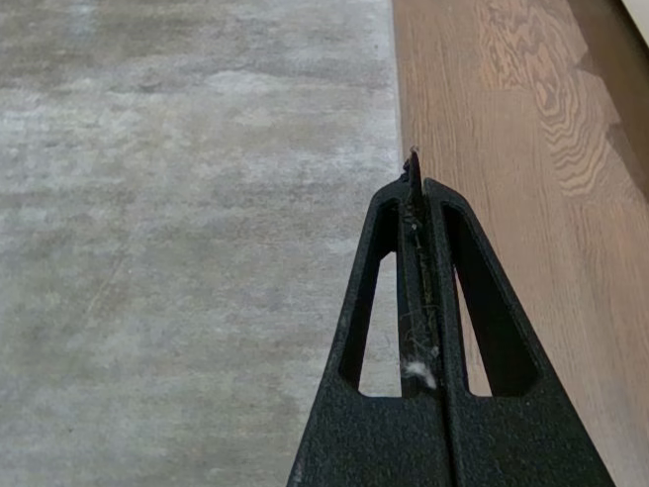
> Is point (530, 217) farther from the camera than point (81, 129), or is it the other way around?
point (81, 129)
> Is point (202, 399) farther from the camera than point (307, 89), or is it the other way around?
point (307, 89)
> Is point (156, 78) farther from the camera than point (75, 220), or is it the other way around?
point (156, 78)
